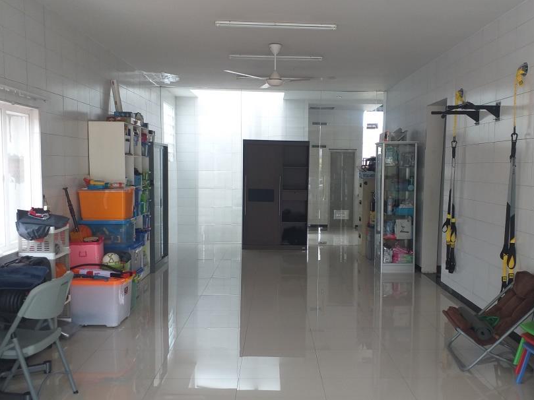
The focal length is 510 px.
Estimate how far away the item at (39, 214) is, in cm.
437.0
